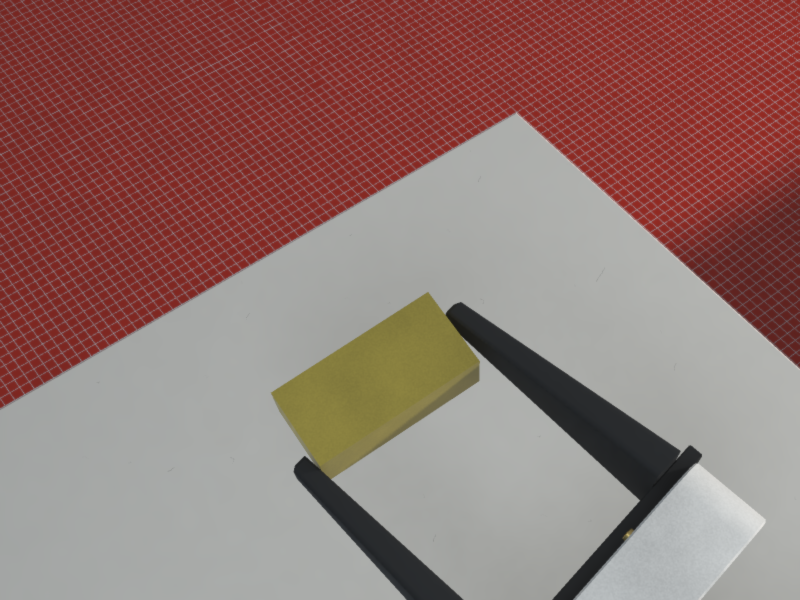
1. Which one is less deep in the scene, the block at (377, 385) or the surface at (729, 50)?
block at (377, 385)
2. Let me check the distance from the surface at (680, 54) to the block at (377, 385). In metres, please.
1.683
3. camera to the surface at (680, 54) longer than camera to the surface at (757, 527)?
Yes
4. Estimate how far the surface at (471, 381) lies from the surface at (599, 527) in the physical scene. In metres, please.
0.160
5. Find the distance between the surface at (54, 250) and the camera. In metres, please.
1.784
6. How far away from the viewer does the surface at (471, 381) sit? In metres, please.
0.484
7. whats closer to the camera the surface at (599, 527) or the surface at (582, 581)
surface at (582, 581)
